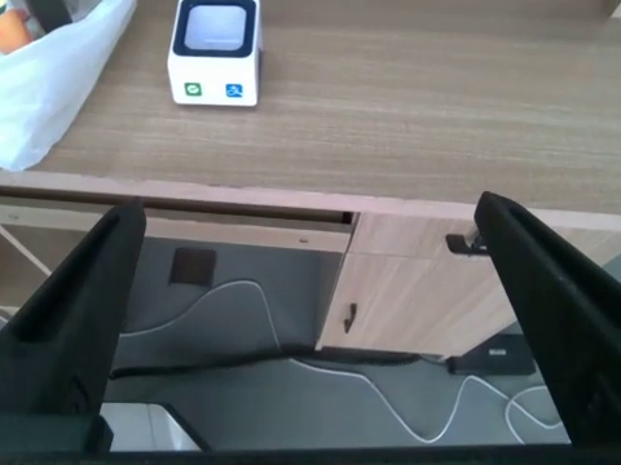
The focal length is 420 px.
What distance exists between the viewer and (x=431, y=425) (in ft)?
3.273

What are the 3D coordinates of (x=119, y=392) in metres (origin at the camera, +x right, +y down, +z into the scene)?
(-0.441, 0.369, 0.941)

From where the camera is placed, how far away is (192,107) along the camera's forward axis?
0.460 metres

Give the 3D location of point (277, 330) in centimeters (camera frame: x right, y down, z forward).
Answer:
(-8.3, 24.1, 104.2)

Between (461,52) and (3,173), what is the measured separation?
555 millimetres

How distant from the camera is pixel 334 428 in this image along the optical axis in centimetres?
96.8

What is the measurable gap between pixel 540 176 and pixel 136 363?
90.6 centimetres

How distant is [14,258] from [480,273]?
1002 millimetres

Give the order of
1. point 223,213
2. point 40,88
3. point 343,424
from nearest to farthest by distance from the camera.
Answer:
1. point 40,88
2. point 223,213
3. point 343,424

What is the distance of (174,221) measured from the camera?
0.527 m

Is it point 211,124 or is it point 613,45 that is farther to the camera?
point 613,45

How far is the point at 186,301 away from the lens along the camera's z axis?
1058 mm

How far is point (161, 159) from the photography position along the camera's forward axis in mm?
422

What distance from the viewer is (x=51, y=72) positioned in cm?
39.4

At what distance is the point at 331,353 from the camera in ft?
3.442

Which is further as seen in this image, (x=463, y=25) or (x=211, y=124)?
(x=463, y=25)

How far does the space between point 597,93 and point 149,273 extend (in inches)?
38.99

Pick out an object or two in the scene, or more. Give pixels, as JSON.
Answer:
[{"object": "drawer", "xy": [161, 231]}]
